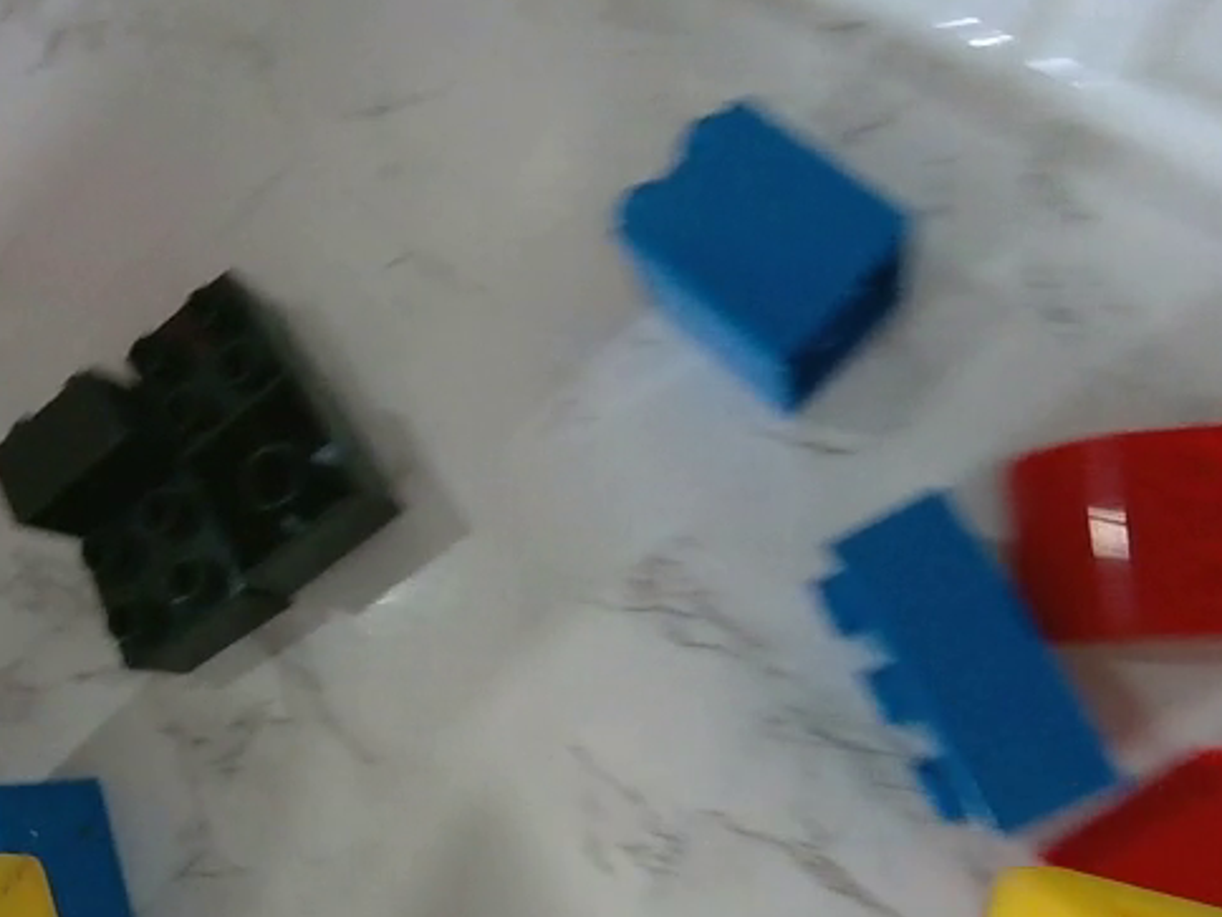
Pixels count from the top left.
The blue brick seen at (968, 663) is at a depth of six inches.
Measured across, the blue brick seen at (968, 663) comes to one inch.
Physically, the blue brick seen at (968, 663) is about two inches in length.
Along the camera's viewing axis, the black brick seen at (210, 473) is eight inches out.
